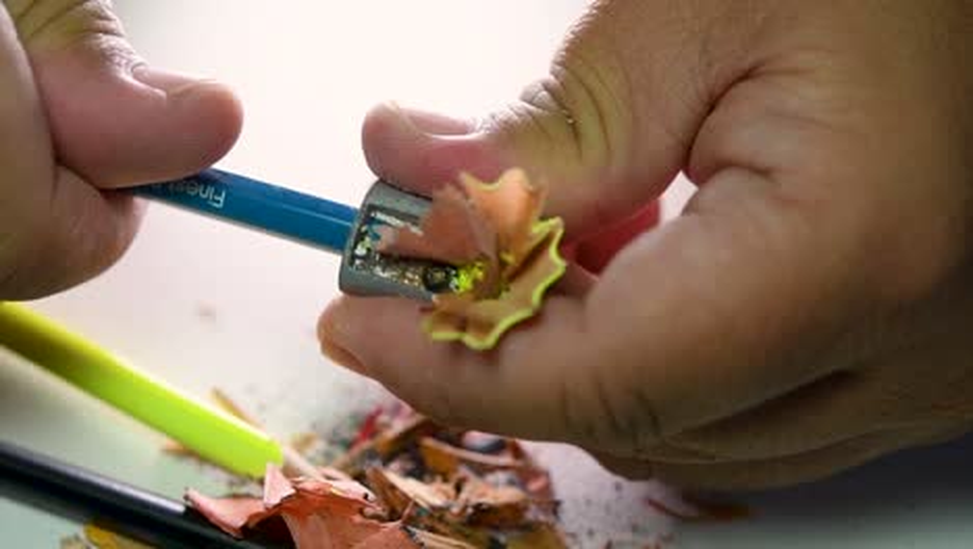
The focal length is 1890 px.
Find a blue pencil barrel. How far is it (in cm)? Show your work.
Pixel: (258, 206)
Edge pixels: (136, 188), (350, 227)
Size in the image = sqrt((350 - 136)^2 + (227 - 188)^2) = 218 px
True size: about 3.8 cm
Distance = focal length * true size / size in the image = 1890 * 3.8 / 218 = 32.9 cm
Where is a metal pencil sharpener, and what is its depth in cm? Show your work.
Pixel: (385, 265)
Edge pixels: (366, 194), (410, 298)
Size in the image = sqrt((410 - 366)^2 + (298 - 194)^2) = 113 px
True size: about 1.8 cm
Distance = focal length * true size / size in the image = 1890 * 1.8 / 113 = 30.1 cm
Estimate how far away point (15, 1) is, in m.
0.325
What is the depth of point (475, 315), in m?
0.284
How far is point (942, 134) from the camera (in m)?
0.299
